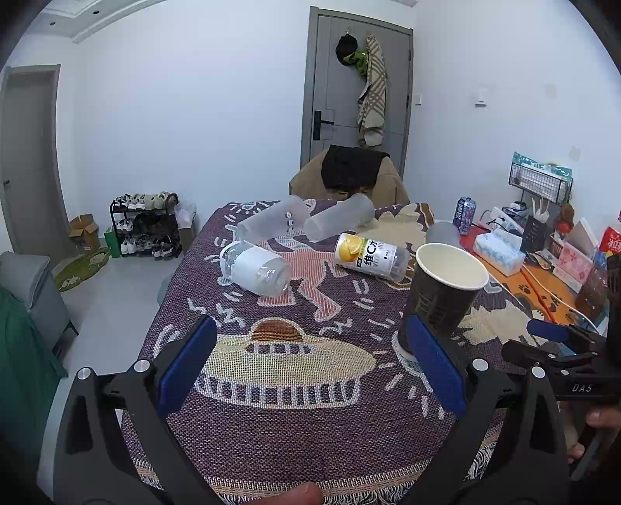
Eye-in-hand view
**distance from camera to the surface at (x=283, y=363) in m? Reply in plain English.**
The estimated depth of the surface at (x=283, y=363) from the camera is 0.258m.

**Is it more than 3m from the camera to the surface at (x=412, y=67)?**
no

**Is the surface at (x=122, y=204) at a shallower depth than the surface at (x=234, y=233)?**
no

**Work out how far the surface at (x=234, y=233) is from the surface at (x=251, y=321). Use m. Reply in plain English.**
The surface at (x=234, y=233) and the surface at (x=251, y=321) sit about 0.283m from each other.

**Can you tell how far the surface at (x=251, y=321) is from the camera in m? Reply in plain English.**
From the lens, the surface at (x=251, y=321) is about 0.317m away.

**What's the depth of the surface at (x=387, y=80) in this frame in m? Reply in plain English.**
The distance from the camera to the surface at (x=387, y=80) is 1.511m.

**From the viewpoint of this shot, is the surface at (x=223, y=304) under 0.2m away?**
no

